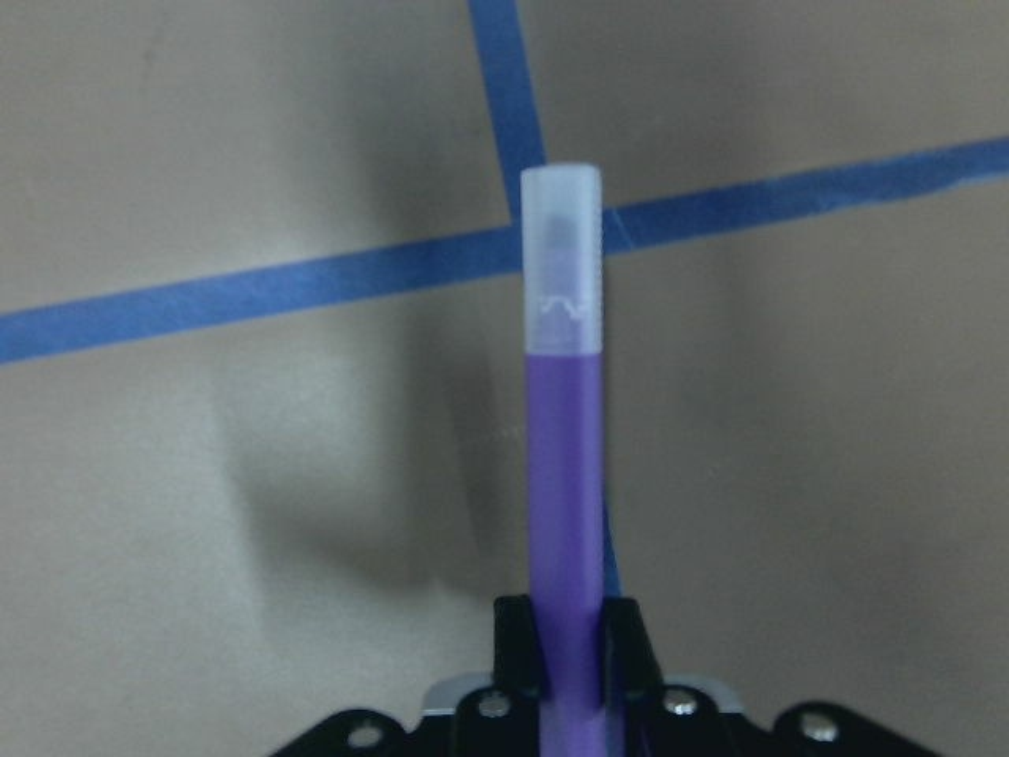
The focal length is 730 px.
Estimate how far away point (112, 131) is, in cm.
16.9
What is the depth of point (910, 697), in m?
0.209
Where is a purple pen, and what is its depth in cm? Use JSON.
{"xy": [562, 245], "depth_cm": 14.2}
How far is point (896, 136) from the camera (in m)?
0.190
